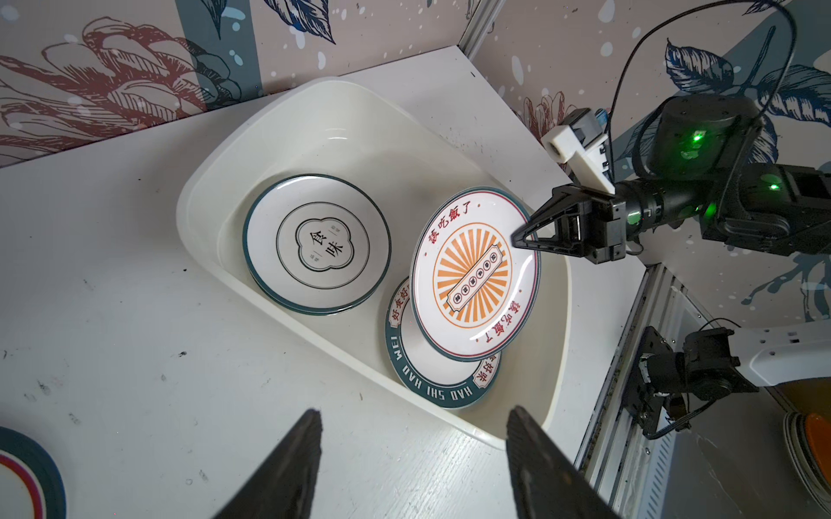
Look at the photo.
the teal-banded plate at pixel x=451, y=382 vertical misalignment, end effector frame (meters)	down 0.23
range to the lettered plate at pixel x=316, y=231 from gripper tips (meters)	0.33
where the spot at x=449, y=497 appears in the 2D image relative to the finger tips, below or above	below
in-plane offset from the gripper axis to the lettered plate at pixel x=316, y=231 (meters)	left 0.12, down 0.06
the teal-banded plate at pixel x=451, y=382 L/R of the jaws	right
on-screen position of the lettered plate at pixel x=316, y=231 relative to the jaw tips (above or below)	above
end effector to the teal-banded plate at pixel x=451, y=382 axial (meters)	0.21
